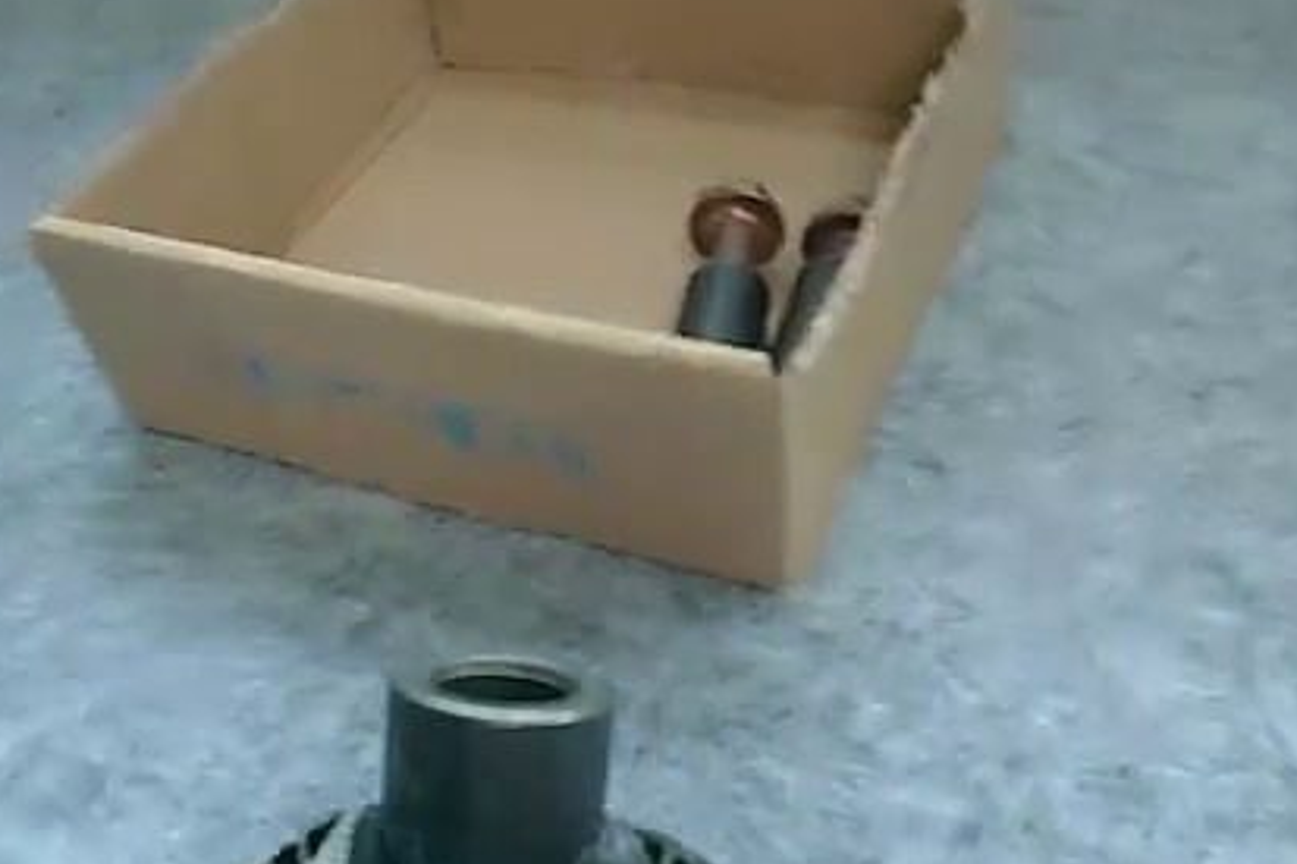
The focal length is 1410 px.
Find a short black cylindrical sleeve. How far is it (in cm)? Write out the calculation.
Location: (504, 743)
Endpoints: (384, 772), (603, 792)
Size in the image = √((603 - 384)² + (792 - 772)²) = 220 px
Physical size ≈ 1.7 cm
Depth = focal length × physical size / size in the image = 1410 × 1.7 / 220 = 10.9 cm
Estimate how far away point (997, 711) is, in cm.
22.3
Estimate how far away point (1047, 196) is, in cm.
30.4
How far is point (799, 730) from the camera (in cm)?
22.7
